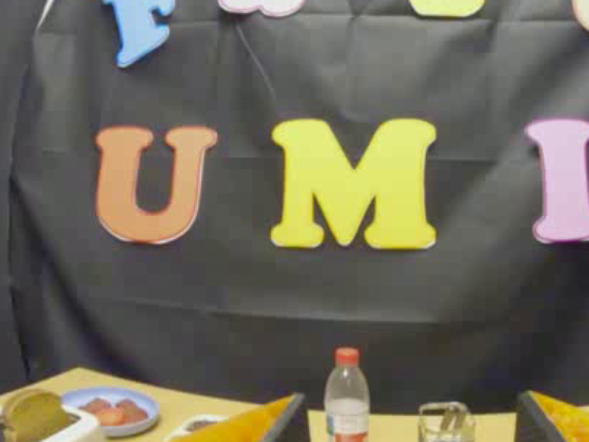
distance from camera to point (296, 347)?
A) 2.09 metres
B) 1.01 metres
B

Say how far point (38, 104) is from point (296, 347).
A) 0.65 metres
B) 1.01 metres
B

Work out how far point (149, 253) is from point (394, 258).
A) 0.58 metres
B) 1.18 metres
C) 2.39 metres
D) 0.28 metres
A

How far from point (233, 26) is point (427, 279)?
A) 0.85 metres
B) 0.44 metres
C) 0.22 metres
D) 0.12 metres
A

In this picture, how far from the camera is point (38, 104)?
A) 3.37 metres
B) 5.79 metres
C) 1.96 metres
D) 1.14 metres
D

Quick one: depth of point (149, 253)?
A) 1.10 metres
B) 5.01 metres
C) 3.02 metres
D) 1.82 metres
A

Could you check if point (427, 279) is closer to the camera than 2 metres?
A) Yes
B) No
A

